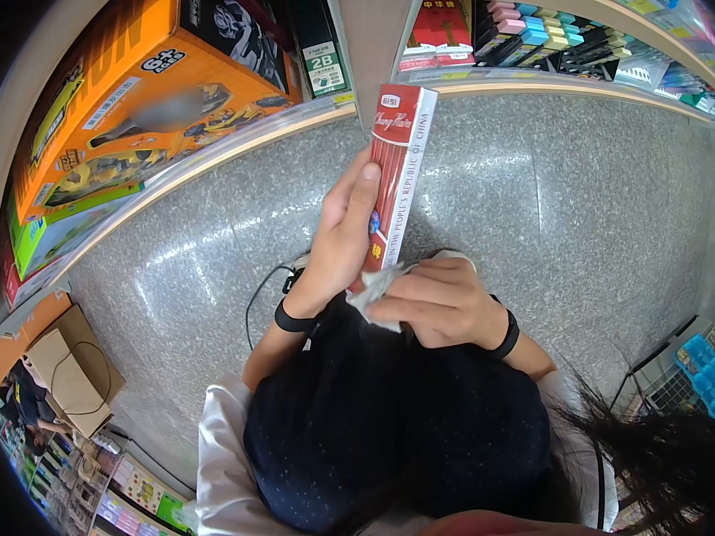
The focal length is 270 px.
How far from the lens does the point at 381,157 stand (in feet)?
0.60

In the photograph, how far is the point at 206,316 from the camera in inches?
23.11

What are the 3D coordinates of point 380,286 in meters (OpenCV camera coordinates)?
(0.018, 0.014, 0.210)

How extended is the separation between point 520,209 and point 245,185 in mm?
537

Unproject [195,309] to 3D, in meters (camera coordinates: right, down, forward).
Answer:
(-0.397, 0.101, 0.580)

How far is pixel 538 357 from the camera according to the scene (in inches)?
10.19

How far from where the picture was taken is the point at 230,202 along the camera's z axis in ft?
1.59

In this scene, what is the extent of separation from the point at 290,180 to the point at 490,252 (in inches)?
16.10

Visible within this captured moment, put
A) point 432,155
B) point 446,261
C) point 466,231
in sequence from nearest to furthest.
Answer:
point 446,261, point 432,155, point 466,231

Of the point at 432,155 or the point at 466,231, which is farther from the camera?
the point at 466,231

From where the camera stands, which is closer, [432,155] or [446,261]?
[446,261]

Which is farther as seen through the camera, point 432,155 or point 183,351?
point 183,351

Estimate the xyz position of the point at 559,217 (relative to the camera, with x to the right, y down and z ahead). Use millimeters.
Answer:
(430, -108, 462)

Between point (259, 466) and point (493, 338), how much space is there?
23.1cm

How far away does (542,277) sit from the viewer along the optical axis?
1.694 feet

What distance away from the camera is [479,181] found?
0.45 metres

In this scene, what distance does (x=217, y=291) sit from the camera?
560mm

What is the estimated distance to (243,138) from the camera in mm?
326

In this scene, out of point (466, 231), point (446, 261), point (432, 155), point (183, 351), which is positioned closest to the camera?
point (446, 261)

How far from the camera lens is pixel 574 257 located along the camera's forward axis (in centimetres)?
49.2

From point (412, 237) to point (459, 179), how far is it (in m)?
0.14

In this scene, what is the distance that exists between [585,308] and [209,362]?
1.04m

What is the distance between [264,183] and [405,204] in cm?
37.5
